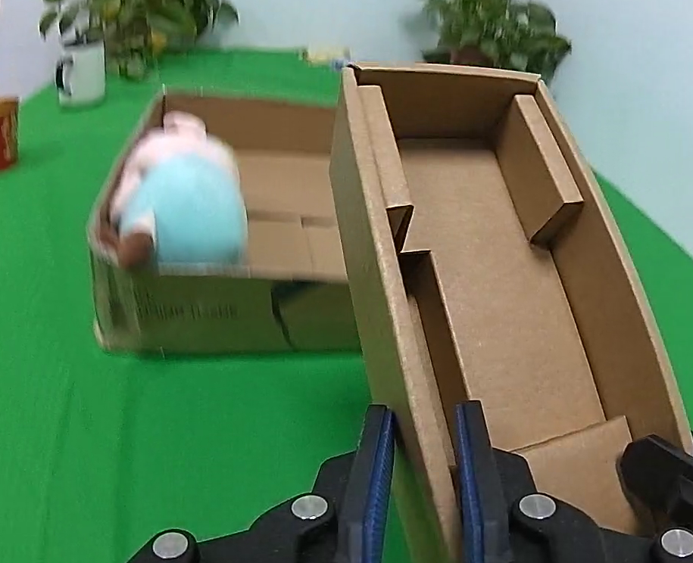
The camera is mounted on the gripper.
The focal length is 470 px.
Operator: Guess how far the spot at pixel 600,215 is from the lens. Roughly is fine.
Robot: 157 mm
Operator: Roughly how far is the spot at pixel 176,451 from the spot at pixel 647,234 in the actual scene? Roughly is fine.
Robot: 851 mm
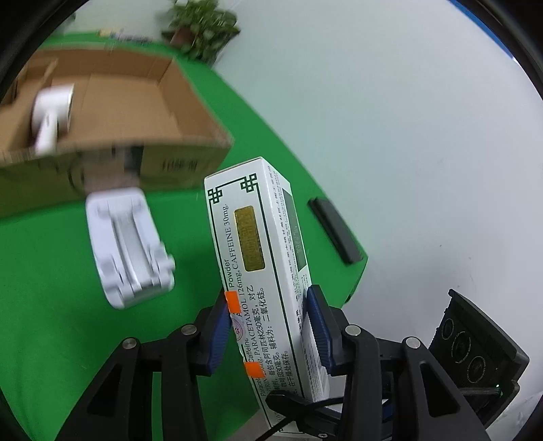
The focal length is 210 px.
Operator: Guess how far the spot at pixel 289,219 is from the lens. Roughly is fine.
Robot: 114 mm
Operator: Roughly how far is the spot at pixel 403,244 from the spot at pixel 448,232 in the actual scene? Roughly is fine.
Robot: 159 mm
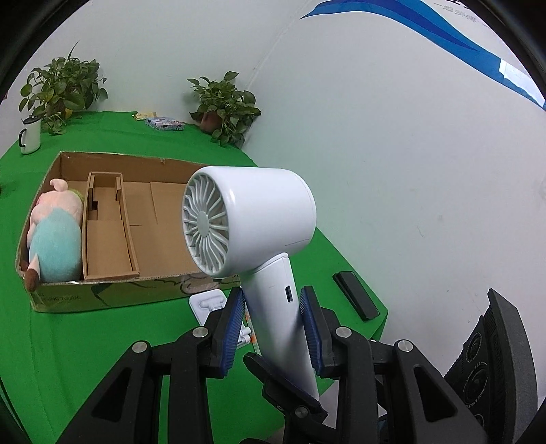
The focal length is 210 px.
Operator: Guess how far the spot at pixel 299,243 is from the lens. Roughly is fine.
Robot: 112 mm
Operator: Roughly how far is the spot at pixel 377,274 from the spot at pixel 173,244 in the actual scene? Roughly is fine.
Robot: 671 mm
